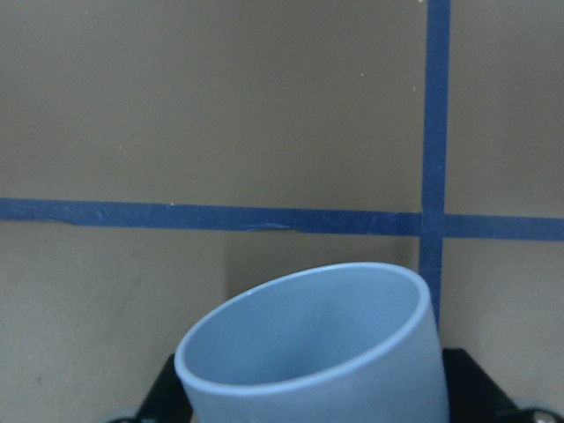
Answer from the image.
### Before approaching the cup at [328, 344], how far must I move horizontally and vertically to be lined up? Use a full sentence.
Aligning the claw with the cup at [328, 344] in the gripper's own frame takes 0.005m right and 0.008m up.

